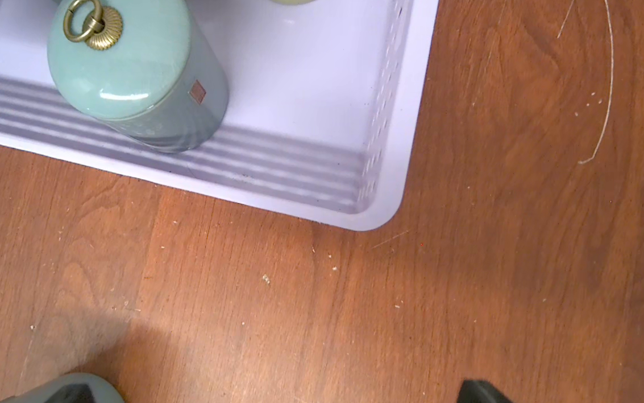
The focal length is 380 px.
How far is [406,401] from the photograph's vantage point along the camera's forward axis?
24.8 cm

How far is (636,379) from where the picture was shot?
24.8 centimetres

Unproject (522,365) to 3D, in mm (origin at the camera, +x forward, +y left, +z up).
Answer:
(249, -119, -91)

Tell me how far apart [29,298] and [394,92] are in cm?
27.9

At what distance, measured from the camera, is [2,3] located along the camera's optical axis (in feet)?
0.908

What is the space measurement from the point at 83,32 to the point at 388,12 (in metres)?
0.194

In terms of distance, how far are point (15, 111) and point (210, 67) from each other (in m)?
0.176

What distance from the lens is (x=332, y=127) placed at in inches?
10.38

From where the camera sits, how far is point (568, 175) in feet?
0.852

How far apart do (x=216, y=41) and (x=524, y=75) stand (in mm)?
212

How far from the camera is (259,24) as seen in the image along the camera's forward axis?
0.891ft

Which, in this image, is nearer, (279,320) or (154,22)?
(154,22)

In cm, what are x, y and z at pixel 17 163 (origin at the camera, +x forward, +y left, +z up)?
(26.5, 23.1, 2.7)

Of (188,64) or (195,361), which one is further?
(195,361)

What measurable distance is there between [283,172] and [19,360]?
22.5 cm

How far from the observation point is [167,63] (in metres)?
0.181

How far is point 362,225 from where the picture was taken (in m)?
0.176

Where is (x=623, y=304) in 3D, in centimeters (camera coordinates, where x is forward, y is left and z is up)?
(25.2, -17.8, -5.7)

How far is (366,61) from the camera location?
0.879 feet

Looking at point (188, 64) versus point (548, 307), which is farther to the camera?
point (548, 307)

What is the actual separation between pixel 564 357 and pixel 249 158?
0.227 m
